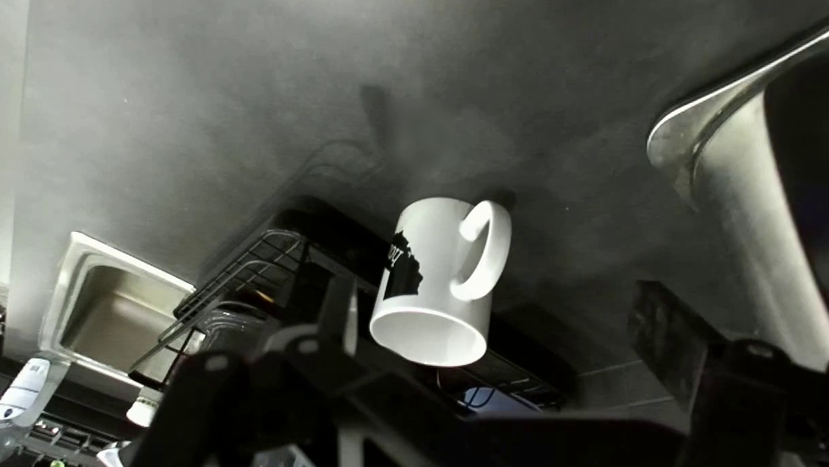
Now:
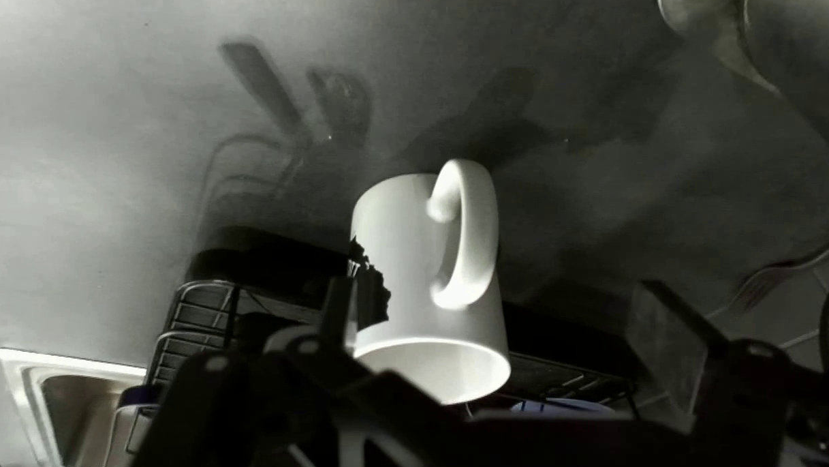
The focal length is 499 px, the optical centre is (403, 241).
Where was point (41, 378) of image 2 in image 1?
[94, 264]
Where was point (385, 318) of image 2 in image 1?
[414, 292]
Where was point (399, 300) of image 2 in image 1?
[427, 283]
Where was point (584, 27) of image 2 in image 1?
[599, 144]
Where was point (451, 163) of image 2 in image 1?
[486, 203]
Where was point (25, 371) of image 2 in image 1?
[85, 254]
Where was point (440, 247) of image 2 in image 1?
[462, 256]
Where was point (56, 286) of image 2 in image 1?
[153, 199]
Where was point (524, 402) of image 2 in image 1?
[480, 387]
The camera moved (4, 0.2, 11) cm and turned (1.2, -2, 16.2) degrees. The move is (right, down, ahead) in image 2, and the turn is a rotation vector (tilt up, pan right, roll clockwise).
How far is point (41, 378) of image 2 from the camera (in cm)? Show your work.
In image 1: (94, 264)
Lens distortion: small
Corrected for the turn = (94, 264) rotated by (-1.2, 2, -16.2) degrees = (136, 355)
Disparity in x = 136 − 41 = 95 px
Pixels from centre = 136 − 403 = -267 px
Depth = (focal length × move right − pixels from centre × move ahead) / disparity = (499 × 4 − (-267) × 11) / 95 = (1996 − (-2937)) / 95 = 4933 / 95 = 51.9 cm
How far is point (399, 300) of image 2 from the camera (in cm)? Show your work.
In image 1: (427, 283)
Lens distortion: small
Corrected for the turn = (427, 283) rotated by (-1.2, 2, -16.2) degrees = (457, 283)
Disparity in x = 457 − 399 = 58 px
Pixels from centre = 457 − 403 = 54 px
Depth = (focal length × move right − pixels from centre × move ahead) / disparity = (499 × 4 − 54 × 11) / 58 = (1996 − 594) / 58 = 1402 / 58 = 24.2 cm
